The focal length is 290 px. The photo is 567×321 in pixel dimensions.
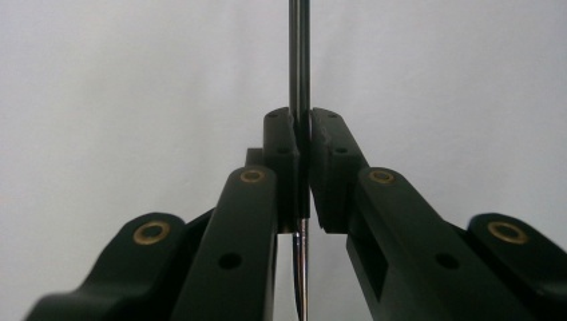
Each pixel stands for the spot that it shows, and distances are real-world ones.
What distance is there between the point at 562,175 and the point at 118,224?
251 millimetres

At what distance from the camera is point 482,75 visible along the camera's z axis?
0.566ft

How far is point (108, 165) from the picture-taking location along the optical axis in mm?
169

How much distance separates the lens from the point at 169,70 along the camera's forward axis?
17.9cm

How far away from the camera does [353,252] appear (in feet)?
0.266

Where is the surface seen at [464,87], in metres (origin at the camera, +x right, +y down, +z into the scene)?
(0.109, -0.043, 0.172)

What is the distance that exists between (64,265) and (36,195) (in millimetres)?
44

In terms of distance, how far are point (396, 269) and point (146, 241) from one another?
0.167 ft

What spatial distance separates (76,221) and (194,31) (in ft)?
0.437

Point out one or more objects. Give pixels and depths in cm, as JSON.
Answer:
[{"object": "rod", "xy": [298, 54], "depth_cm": 10.3}]

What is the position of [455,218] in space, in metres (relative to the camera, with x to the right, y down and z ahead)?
(0.096, 0.033, 0.159)

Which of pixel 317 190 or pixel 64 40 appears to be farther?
pixel 64 40

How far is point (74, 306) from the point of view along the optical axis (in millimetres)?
41

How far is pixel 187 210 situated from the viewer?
0.535 ft

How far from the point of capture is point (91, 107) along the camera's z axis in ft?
0.577

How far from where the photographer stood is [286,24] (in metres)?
0.181

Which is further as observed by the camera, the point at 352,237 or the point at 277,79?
the point at 277,79
